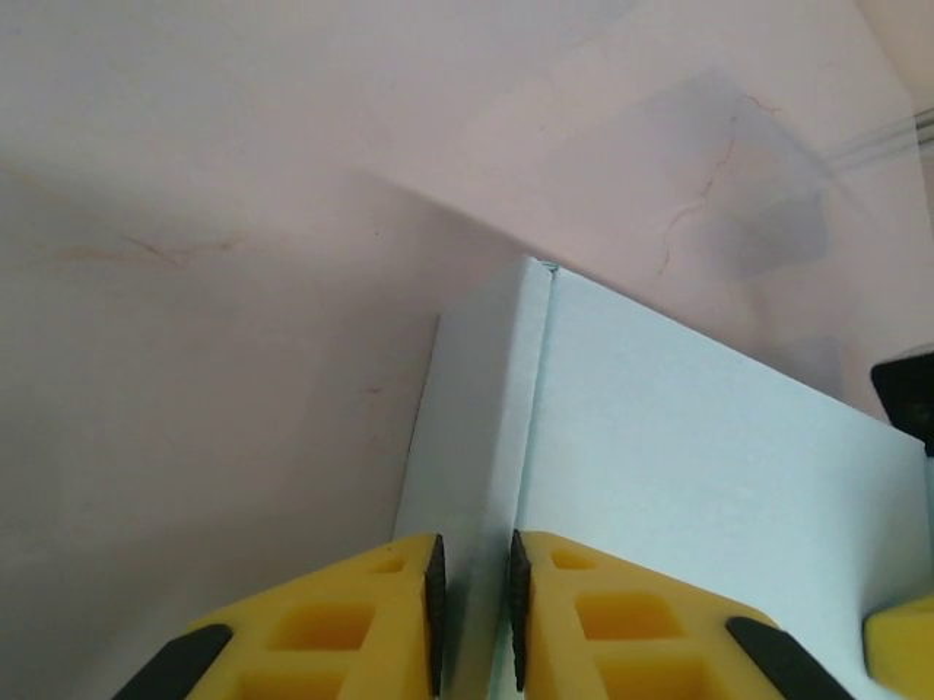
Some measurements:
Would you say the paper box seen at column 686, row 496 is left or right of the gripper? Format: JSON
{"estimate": "right"}
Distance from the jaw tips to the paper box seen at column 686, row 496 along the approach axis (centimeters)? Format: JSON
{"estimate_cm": 2.2}
